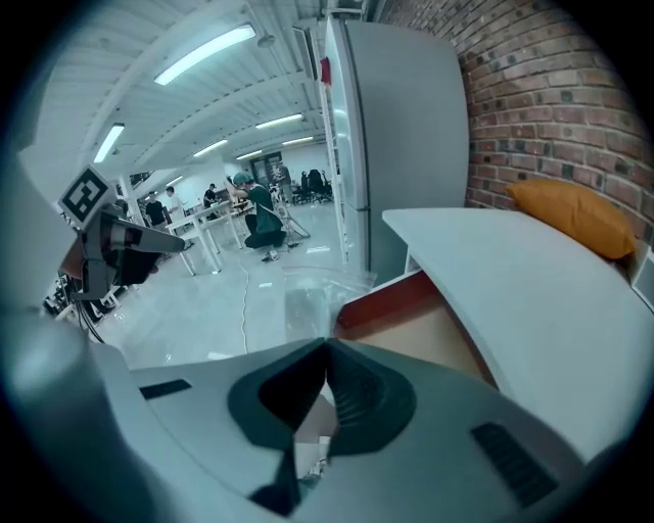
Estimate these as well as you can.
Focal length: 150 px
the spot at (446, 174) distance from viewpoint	50 cm.
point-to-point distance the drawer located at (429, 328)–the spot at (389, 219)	25 cm.
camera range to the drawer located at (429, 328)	29 cm.
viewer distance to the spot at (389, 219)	26 cm.
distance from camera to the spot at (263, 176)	394 cm.
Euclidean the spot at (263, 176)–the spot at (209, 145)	177 cm.
